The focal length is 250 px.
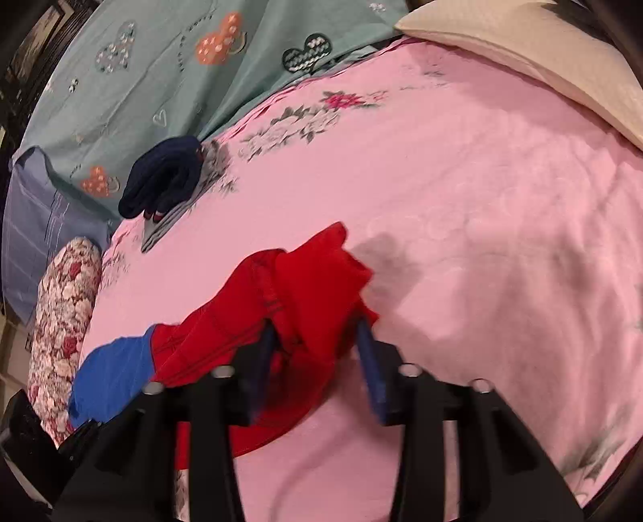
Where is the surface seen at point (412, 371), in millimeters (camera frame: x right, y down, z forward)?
(32, 37, 74)

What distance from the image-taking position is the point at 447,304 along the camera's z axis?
122 mm

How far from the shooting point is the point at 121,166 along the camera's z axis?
0.54 metres

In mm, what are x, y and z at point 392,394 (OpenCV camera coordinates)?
(23, 42, 67)

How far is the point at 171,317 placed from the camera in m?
0.26

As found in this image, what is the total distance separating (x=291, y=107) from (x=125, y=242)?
0.63 m

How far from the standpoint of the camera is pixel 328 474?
0.295 feet

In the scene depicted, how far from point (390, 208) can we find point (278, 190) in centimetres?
15.1

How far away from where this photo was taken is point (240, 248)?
256 millimetres

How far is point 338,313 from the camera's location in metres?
0.10

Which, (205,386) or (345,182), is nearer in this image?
(205,386)

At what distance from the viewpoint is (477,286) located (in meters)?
0.12

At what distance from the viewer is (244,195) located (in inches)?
12.75

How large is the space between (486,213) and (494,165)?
0.06m

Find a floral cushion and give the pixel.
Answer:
(64, 321)

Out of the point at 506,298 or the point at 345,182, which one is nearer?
the point at 506,298

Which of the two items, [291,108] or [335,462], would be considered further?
[291,108]

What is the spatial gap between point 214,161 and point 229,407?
46.7 centimetres
